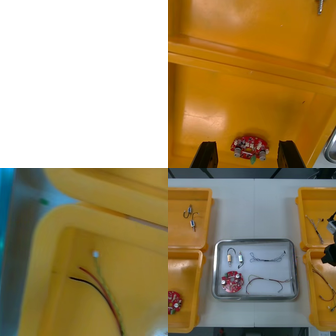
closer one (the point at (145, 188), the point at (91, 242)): the point at (145, 188)
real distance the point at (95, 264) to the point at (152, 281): 6.0 cm
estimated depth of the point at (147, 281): 21.7 cm
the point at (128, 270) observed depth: 21.6 cm
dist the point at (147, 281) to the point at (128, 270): 2.4 cm
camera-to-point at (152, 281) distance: 21.7 cm
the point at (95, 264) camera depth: 21.8 cm
